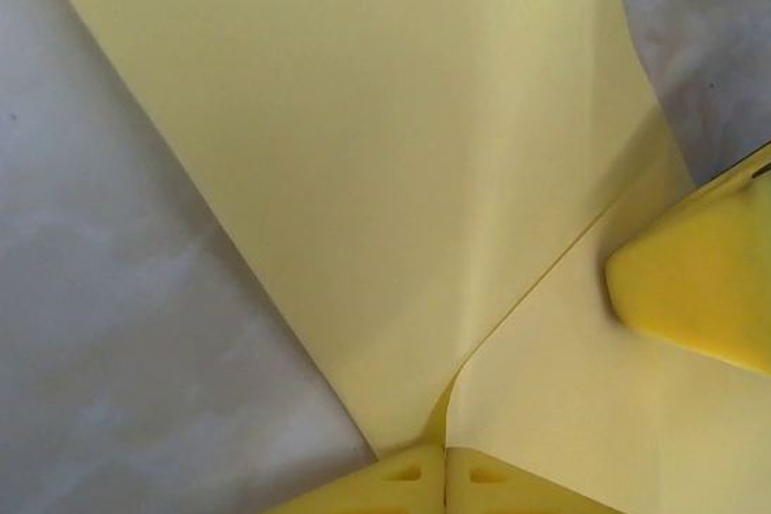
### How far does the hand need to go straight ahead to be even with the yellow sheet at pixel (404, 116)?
2.8 centimeters forward.

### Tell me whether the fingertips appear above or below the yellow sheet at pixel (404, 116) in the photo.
Below.

